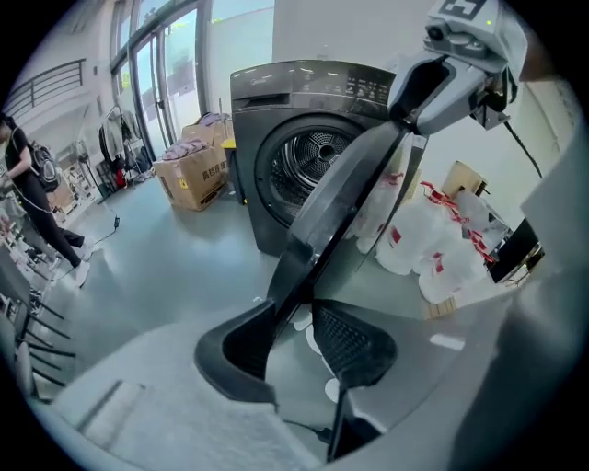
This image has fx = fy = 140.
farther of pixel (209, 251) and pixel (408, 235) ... pixel (209, 251)
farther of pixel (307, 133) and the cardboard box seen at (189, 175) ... the cardboard box seen at (189, 175)
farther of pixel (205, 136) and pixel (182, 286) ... pixel (205, 136)
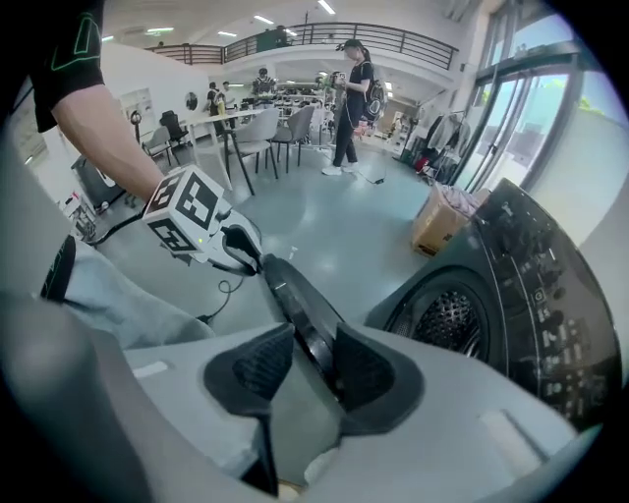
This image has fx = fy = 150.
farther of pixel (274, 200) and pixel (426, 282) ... pixel (274, 200)
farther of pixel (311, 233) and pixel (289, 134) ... pixel (289, 134)
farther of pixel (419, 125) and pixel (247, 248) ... pixel (419, 125)
